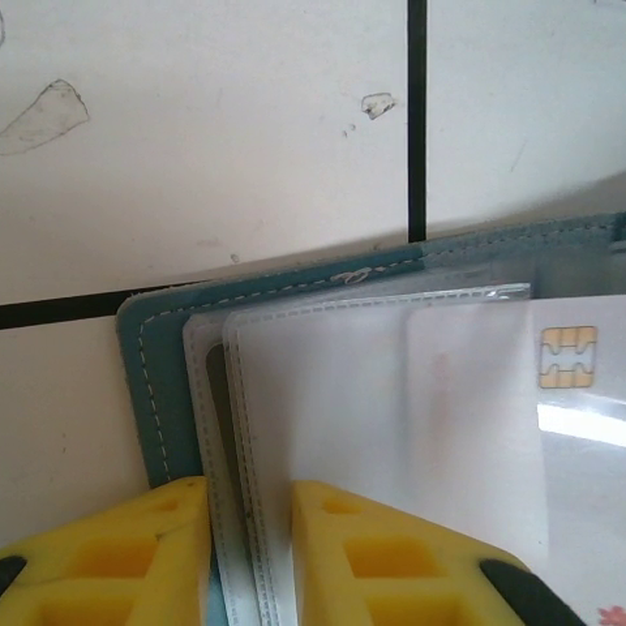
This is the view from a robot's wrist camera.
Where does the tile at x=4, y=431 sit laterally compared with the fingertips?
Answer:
Left: 4.2cm
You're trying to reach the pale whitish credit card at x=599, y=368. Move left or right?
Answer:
Right
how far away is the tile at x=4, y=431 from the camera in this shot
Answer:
8.6cm
